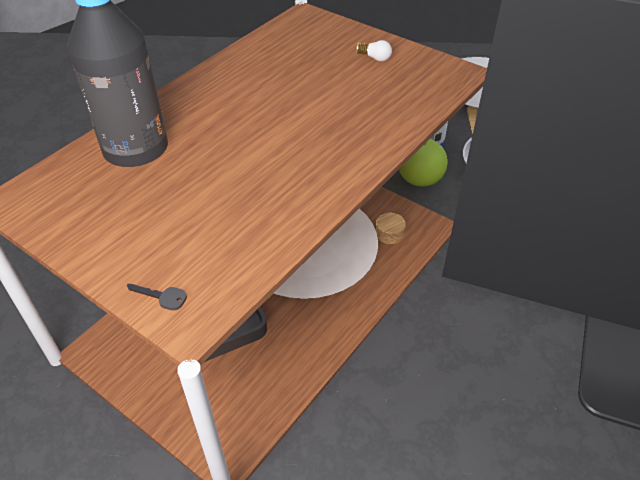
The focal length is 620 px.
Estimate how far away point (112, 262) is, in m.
0.536
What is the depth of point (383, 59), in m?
0.742
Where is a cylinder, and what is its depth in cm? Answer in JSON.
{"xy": [390, 228], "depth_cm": 88.9}
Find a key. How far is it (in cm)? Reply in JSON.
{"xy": [164, 297], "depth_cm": 50.6}
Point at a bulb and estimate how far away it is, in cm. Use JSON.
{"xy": [375, 50], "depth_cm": 73.7}
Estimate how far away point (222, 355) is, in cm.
77.4
